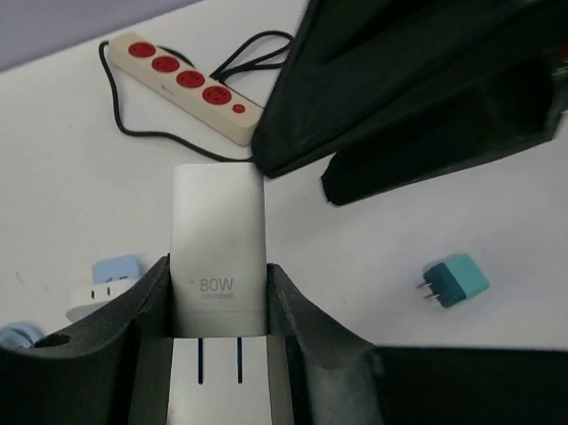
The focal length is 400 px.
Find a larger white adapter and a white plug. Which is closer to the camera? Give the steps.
Larger white adapter: pixel (218, 258), depth ≈ 12.4 cm
White plug: pixel (87, 299), depth ≈ 31.3 cm
Depths: 12.4 < 31.3
Answer: larger white adapter
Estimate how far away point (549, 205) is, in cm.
46.4
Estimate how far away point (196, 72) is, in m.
0.519
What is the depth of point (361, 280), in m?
0.414
